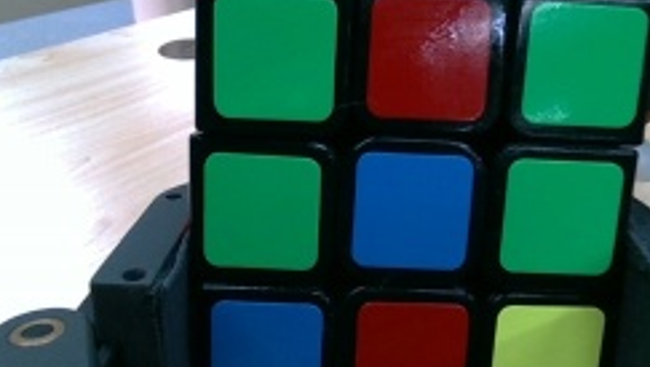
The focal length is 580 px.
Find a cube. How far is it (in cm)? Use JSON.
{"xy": [418, 204], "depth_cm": 7.8}
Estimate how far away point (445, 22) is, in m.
0.073
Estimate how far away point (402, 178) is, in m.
0.077
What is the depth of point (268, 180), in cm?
7.9
